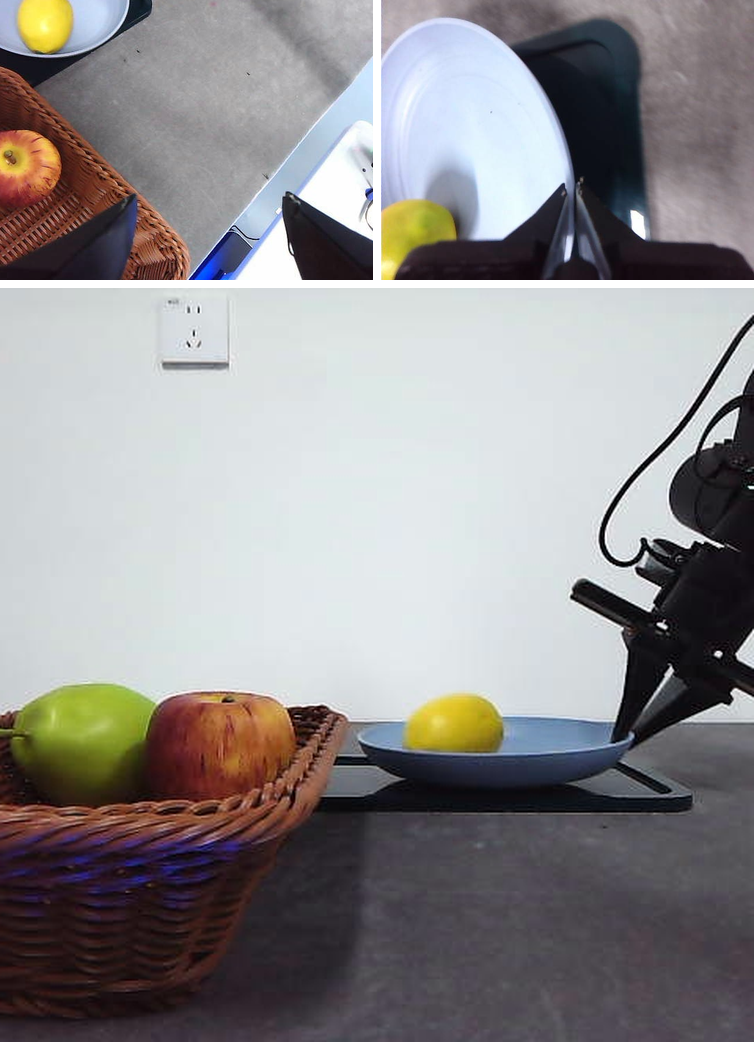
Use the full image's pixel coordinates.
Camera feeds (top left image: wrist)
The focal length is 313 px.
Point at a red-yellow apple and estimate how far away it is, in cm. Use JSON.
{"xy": [19, 167], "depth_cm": 27.5}
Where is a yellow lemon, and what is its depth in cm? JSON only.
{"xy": [45, 19], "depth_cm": 35.8}
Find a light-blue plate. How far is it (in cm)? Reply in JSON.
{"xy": [102, 2], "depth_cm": 44.8}
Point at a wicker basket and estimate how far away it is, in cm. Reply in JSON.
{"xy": [89, 202], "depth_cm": 33.7}
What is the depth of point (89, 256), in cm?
8.9
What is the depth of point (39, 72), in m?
0.387
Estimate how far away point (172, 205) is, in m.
0.382
